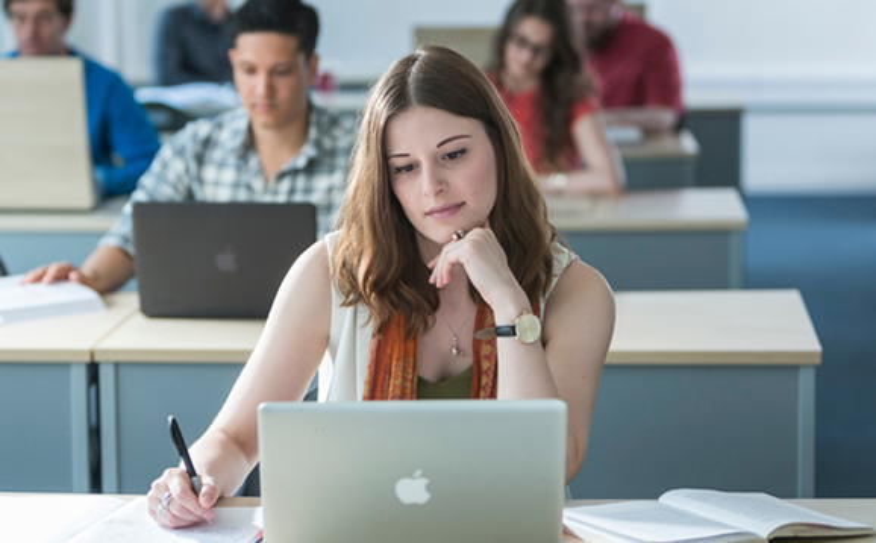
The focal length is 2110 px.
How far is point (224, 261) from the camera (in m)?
3.29
